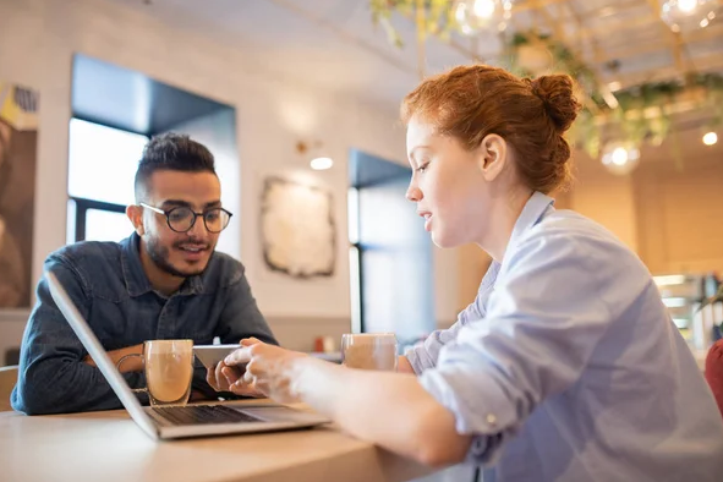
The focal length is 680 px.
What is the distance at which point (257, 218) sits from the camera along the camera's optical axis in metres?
5.33

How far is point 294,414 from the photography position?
1.11 metres

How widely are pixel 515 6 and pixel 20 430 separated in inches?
156

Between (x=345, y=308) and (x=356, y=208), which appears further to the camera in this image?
(x=356, y=208)

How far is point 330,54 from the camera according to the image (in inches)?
215

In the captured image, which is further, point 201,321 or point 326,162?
point 326,162

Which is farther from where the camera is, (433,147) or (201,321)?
(201,321)

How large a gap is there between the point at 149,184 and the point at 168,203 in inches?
3.9

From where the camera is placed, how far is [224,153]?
522 cm

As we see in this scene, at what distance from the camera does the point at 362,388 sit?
855 mm

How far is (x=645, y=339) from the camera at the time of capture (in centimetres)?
98

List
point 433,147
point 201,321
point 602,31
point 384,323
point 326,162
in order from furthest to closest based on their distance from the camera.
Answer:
point 384,323 → point 326,162 → point 602,31 → point 201,321 → point 433,147

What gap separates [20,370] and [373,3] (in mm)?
3420

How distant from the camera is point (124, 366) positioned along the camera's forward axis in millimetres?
1636

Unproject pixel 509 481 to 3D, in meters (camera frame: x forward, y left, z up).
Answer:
(1.03, -0.22, -0.37)

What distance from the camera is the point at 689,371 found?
1.04 m

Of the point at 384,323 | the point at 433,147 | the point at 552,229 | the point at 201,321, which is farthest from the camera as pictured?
the point at 384,323

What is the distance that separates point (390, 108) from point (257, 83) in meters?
1.74

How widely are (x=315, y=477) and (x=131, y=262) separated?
4.28ft

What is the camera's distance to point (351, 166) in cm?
685

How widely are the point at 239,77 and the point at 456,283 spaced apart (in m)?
3.48

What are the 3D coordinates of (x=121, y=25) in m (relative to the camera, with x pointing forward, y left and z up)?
(4.42, 1.56, 1.40)

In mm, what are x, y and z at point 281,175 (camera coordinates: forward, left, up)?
(5615, 657, 541)
